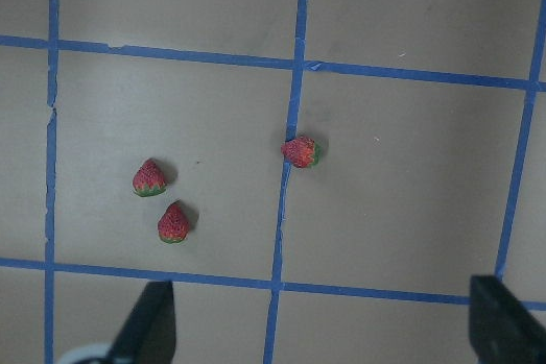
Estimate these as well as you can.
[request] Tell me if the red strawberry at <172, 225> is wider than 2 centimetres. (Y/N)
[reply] Y
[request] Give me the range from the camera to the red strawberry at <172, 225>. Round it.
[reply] 49 centimetres
